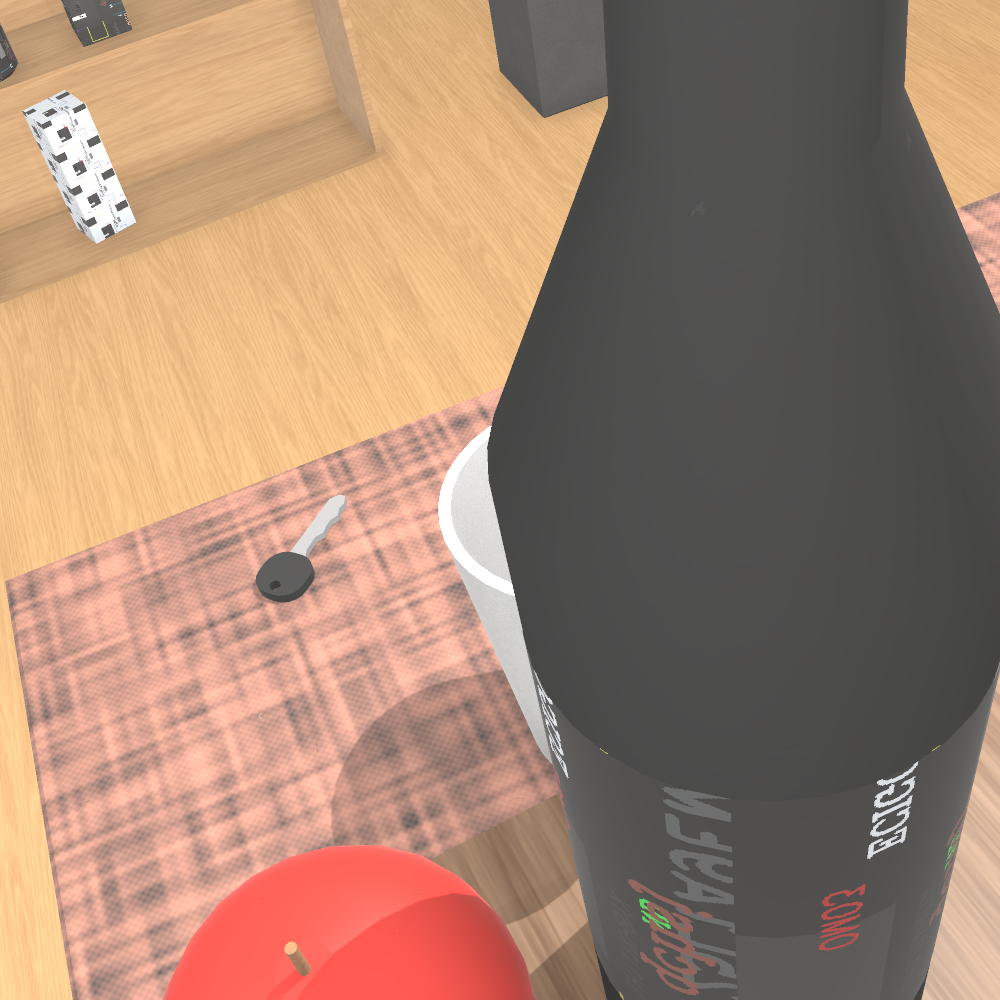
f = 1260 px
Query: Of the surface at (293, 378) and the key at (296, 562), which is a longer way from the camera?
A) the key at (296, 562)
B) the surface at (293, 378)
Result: B
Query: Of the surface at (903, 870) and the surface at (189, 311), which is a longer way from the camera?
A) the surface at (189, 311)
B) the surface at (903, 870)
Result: A
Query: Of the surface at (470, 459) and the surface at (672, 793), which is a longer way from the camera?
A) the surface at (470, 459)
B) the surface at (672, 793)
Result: A
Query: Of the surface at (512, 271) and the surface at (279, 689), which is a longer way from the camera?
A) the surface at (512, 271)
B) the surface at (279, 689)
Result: A
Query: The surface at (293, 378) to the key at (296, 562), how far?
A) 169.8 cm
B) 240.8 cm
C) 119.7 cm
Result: C
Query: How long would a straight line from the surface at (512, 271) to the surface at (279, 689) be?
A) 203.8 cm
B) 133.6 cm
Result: B
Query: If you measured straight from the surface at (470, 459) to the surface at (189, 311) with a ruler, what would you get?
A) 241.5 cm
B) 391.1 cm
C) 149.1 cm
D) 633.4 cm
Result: C
